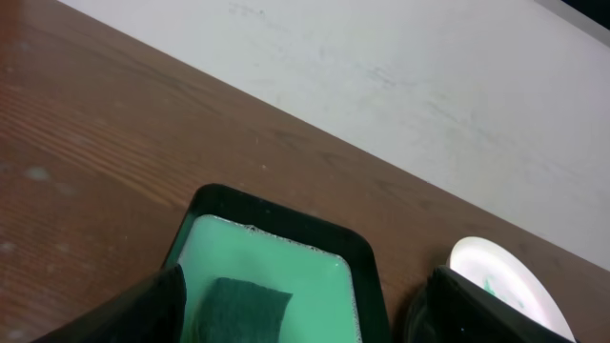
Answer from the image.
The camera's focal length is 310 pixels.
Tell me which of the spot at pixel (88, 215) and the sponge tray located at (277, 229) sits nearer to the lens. the spot at pixel (88, 215)
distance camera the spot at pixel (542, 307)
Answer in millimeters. around 398 mm
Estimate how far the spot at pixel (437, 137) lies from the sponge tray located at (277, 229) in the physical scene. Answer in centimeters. around 41.5 cm
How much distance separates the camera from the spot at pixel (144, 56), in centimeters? around 52.4 cm
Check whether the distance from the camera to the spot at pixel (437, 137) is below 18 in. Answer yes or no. no
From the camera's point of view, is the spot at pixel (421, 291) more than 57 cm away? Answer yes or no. no
